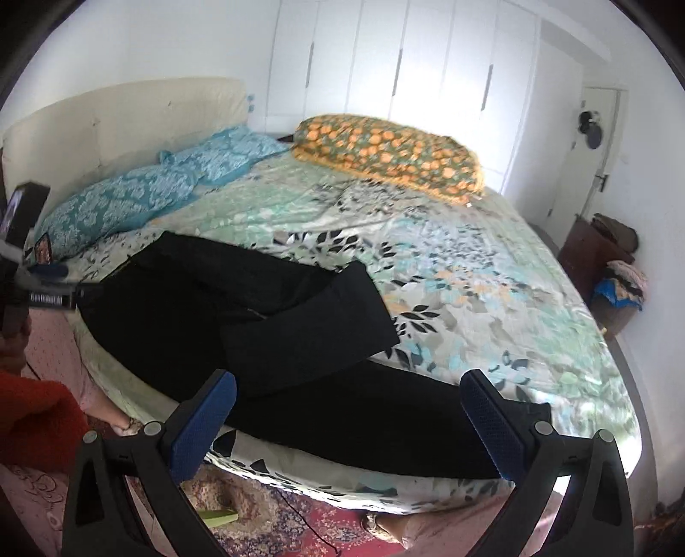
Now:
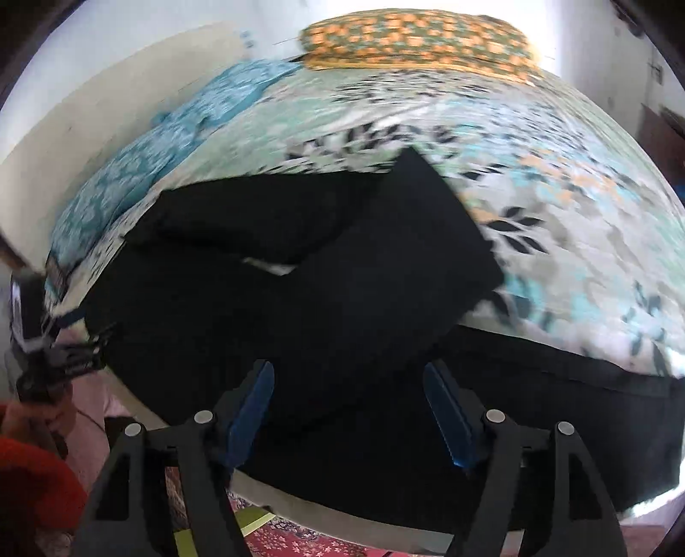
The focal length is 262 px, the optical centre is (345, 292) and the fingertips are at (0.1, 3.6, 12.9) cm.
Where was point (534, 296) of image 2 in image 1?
[425, 354]
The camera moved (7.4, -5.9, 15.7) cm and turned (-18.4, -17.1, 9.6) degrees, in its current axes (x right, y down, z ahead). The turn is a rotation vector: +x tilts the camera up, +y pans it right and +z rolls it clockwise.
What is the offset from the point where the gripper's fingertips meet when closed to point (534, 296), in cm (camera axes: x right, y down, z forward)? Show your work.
Same point in image 1: (425, 354)
Lens distortion: too large to triangulate
Depth ≈ 19.5 cm
Right of the camera ≈ 17.5 cm
Down from the camera ≈ 0.3 cm
Offset = (right, down, depth) - fingertips = (17.5, 0.3, 19.5) - (0.1, 3.6, 12.9) = (17.4, -3.3, 6.6) cm
Would closing now pinch that exact spot? no
